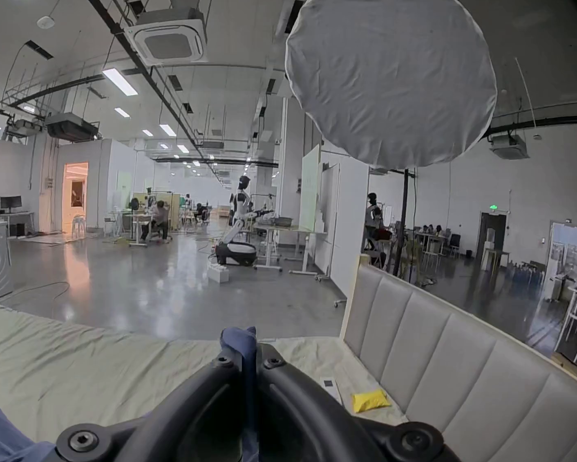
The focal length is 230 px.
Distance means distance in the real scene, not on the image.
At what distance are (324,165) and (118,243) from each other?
4.884 m

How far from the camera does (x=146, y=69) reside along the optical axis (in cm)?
325.5

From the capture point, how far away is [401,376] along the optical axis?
56.5 centimetres

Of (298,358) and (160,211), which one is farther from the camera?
(160,211)

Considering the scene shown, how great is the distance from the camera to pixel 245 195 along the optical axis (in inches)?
151.21

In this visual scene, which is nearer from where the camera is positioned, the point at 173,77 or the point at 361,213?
the point at 361,213

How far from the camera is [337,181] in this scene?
3.425 metres

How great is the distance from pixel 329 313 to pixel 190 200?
5.603m

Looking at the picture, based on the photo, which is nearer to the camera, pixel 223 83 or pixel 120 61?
pixel 120 61

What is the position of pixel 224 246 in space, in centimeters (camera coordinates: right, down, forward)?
(-106.8, 26.2, 380.2)

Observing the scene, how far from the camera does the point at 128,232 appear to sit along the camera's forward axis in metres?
5.405

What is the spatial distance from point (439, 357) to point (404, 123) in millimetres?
804

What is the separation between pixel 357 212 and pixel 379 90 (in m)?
1.973

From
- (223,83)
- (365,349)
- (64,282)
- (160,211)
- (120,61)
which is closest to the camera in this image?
(365,349)

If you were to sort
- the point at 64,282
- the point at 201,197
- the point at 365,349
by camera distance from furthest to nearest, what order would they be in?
the point at 201,197 → the point at 64,282 → the point at 365,349

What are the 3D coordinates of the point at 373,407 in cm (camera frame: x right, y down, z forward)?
(27.6, 50.7, 53.1)

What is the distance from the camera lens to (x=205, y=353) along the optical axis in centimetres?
75.1

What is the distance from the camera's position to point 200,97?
19.969 feet

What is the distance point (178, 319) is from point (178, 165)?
6.096 metres

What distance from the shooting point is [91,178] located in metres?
5.028

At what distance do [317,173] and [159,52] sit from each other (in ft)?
10.254

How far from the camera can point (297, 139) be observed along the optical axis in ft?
18.881

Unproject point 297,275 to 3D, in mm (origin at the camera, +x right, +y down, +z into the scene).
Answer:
(156, 715, 3693)
